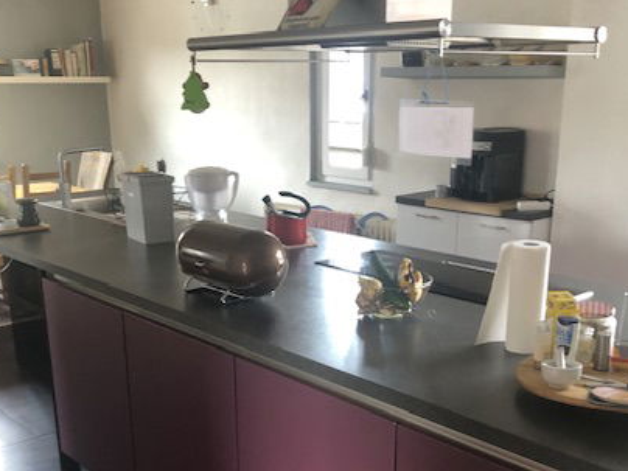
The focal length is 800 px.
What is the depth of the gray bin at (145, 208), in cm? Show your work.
Edges: (148, 170), (148, 245)
Actual size ≈ 31.1 cm
Apparent size = 245 − 170 = 75 px
Depth = focal length × actual size / apparent size = 800 × 31.1 / 75 = 331.7 cm
